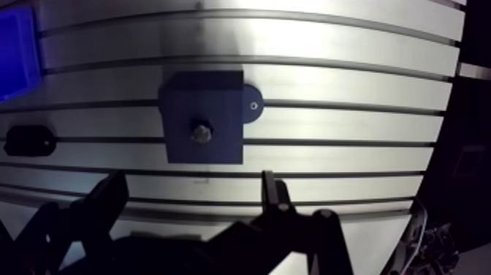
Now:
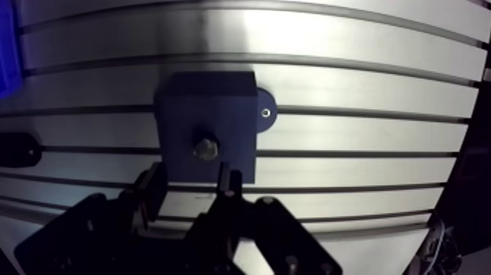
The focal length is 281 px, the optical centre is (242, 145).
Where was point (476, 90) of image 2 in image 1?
[450, 85]
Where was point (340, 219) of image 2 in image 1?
[325, 204]
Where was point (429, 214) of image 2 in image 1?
[411, 201]
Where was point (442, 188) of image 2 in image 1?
[422, 176]
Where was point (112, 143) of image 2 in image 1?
[121, 134]
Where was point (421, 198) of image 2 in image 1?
[402, 185]
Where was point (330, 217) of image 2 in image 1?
[316, 201]
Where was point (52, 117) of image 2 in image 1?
[68, 111]
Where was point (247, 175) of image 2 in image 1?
[236, 158]
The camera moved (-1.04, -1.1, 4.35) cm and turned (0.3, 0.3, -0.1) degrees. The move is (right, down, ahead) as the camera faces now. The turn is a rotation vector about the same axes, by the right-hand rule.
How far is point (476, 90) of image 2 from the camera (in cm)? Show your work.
Match in image 1: (450, 85)
Lens distortion: too large to triangulate
Depth by eye ≈ 25.1 cm
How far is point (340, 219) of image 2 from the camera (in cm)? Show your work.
Match in image 1: (325, 204)
Lens distortion: too large to triangulate
Depth by eye ≈ 34.8 cm
